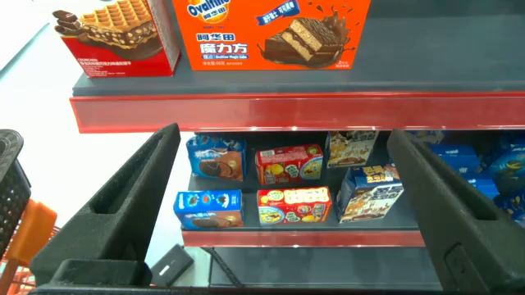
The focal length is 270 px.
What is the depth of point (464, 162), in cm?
56.3
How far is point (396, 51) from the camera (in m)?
0.311
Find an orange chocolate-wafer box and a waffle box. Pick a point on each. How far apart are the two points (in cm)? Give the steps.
Orange chocolate-wafer box: pixel (271, 34), depth ≈ 25.5 cm
Waffle box: pixel (115, 37), depth ≈ 25.2 cm
Difference in the image plane ≈ 14.7 cm
Depth difference = 25.5 - 25.2 = 0.3 cm
Distance = √(difference in the image plane² + depth difference²) = √(14.7² + 0.3²) = 14.7 cm
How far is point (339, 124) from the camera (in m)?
0.286
